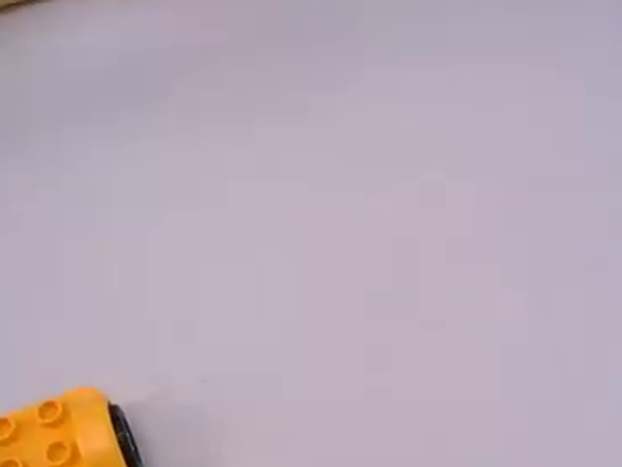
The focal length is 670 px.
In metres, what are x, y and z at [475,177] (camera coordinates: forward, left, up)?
(0.316, -0.074, 0.025)

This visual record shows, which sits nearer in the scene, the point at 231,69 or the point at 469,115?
the point at 469,115

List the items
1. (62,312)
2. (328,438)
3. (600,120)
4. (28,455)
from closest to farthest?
(28,455) → (328,438) → (62,312) → (600,120)

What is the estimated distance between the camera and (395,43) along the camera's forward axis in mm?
391

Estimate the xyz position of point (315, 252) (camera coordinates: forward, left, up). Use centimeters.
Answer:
(28.7, -0.1, -0.8)

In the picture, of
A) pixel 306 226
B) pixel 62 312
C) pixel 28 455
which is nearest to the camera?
pixel 28 455

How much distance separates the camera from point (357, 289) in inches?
10.74

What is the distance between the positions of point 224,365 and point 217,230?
7.0 cm

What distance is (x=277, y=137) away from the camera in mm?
339

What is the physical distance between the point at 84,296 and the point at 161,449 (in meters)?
0.080

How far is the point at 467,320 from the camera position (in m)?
0.262

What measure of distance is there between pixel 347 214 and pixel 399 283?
0.044 metres

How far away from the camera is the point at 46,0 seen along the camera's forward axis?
43.8 centimetres

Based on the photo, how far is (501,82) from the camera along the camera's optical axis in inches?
14.32

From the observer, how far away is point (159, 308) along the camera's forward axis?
10.56 inches

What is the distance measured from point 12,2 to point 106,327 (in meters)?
0.275

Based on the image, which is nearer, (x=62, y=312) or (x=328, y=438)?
(x=328, y=438)

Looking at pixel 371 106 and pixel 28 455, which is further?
pixel 371 106

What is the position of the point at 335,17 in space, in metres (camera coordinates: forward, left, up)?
(0.411, -0.014, 0.126)

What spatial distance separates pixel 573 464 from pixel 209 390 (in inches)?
5.00

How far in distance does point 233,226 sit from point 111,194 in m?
0.063

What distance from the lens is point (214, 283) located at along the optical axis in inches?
10.88

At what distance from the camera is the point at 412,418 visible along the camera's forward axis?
0.234 meters
